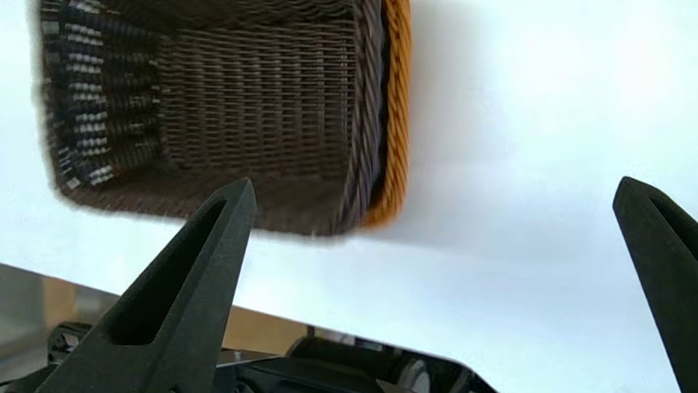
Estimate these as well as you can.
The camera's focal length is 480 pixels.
<question>For my depth test, please say which of the point at column 394, row 61 and the point at column 486, row 228 is the farther object. Reply in plain English.</question>
<answer>I think the point at column 486, row 228.</answer>
<question>Say whether the point at column 380, row 234 sits closer to the lens than the point at column 503, row 37 does. Write 1 for yes and 0 for no.</question>
<answer>0</answer>
<question>At what distance from the camera does the point at column 351, row 308 appear? Give it in centimetres. Reply in plain English.</question>
<answer>The camera is 49.8 centimetres from the point at column 351, row 308.</answer>
